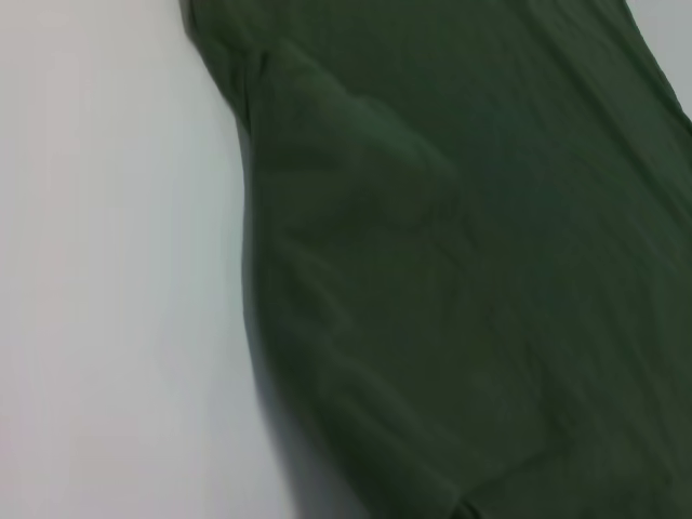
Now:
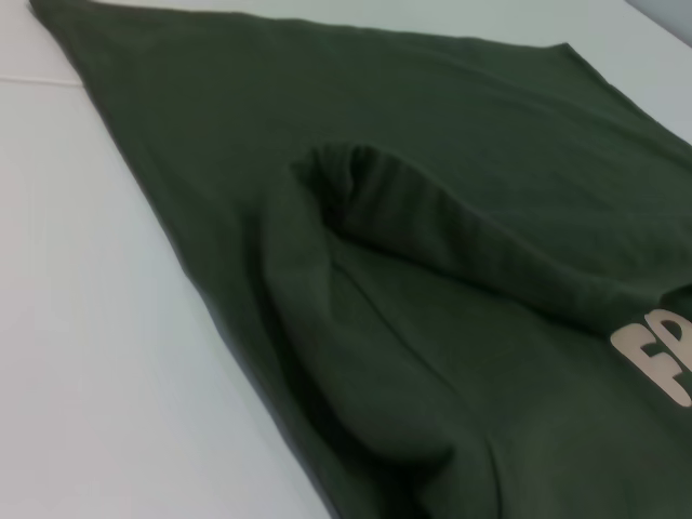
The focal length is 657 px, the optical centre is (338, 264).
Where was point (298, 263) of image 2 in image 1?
[309, 233]
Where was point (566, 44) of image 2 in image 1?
[661, 71]
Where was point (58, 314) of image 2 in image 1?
[16, 206]
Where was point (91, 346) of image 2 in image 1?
[41, 258]
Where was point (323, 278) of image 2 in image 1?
[330, 259]
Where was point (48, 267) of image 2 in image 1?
[22, 144]
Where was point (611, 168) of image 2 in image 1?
[663, 224]
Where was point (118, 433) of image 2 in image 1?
[36, 376]
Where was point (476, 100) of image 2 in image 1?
[554, 101]
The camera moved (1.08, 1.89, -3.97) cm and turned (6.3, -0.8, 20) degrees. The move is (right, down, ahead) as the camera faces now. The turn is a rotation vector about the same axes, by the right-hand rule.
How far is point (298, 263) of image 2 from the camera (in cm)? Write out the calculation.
In image 1: (309, 233)
Lens distortion: small
Corrected for the turn = (309, 233) rotated by (-6.3, 0.8, -20) degrees = (322, 314)
Disparity in y = 314 - 263 = 51 px
Pixels from centre = 314 - 264 = 50 px
Depth = (focal length · move down - pixels from centre · move ahead) / disparity = (657 · 1.89 - 50 · (-3.97)) / 51 = (1241.73 - (-198.5)) / 51 = 1440.23 / 51 = 28.2 cm
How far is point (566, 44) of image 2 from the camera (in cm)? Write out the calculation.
In image 1: (661, 71)
Lens distortion: small
Corrected for the turn = (661, 71) rotated by (-6.3, 0.8, -20) degrees = (590, 49)
Disparity in x = 590 - 566 = 24 px
Pixels from centre = 590 - 338 = 252 px
Depth = (focal length · move right - pixels from centre · move ahead) / disparity = (657 · 1.08 - 252 · (-3.97)) / 24 = (709.56 - (-1000.44)) / 24 = 1710 / 24 = 71.2 cm
